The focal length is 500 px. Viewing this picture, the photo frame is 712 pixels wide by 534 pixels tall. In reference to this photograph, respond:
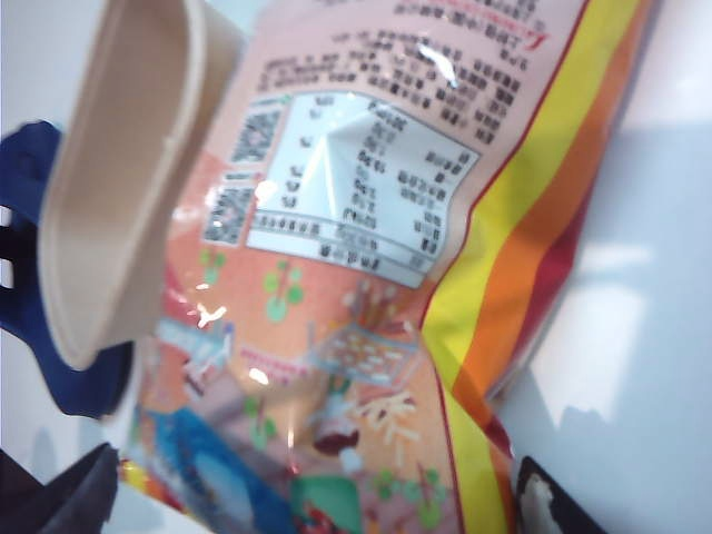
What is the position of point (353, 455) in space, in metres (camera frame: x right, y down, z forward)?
(-0.002, 0.033, 0.088)

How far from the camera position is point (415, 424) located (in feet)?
0.31

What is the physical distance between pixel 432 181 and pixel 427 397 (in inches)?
1.63

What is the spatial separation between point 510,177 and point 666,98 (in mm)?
41

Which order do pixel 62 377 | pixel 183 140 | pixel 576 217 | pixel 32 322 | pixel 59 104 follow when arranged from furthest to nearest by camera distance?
pixel 59 104 → pixel 32 322 → pixel 62 377 → pixel 183 140 → pixel 576 217

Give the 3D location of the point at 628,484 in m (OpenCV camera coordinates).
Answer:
(0.059, 0.049, 0.113)

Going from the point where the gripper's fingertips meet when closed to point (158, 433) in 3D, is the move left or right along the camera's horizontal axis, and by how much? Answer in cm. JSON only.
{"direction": "left", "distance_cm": 3.6}

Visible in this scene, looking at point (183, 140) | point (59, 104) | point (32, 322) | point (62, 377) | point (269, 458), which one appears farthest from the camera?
point (59, 104)

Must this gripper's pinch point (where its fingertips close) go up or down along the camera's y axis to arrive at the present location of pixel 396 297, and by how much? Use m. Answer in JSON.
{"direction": "up", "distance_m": 0.031}

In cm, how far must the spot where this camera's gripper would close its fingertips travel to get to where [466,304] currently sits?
4.4

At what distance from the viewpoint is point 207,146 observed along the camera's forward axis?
10.6 centimetres

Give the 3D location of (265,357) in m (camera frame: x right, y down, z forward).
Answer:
(-0.017, 0.016, 0.090)

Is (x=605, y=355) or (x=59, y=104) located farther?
(x=59, y=104)

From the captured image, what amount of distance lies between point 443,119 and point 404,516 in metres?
0.07

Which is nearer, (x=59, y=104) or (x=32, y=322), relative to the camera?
(x=32, y=322)

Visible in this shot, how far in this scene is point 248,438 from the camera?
0.09 m

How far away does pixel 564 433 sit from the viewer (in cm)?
12.3

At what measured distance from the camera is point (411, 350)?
0.10 m

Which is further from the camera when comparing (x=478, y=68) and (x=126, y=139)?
(x=126, y=139)

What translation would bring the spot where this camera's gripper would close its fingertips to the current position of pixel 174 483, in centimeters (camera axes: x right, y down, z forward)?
(-3.2, 1.0, 1.4)

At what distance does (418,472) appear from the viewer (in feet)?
0.30

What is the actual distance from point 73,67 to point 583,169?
0.42m

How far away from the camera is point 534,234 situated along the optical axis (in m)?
0.11

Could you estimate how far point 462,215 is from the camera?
0.336 feet

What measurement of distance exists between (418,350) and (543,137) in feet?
0.16

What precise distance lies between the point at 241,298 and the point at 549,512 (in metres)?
0.06

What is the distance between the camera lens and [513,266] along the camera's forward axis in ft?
0.37
